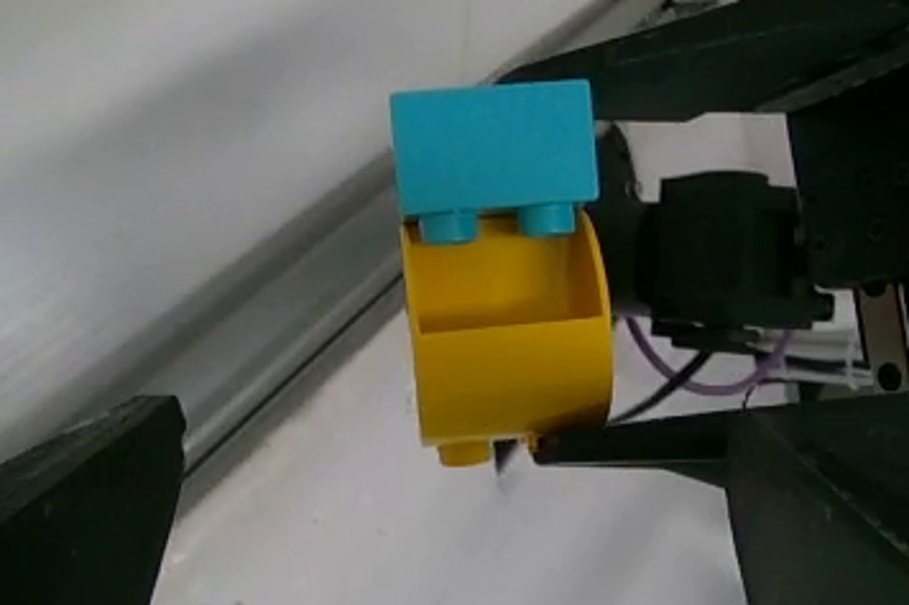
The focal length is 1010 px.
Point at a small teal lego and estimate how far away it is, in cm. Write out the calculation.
Pixel: (478, 149)
Edges: (397, 169), (593, 154)
Size in the image = sqrt((593 - 397)^2 + (169 - 154)^2) = 197 px
Physical size: about 3.1 cm
Depth = focal length * physical size / size in the image = 1010 * 3.1 / 197 = 15.9 cm
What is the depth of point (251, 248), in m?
0.392
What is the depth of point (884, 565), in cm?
8.8
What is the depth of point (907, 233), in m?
0.195
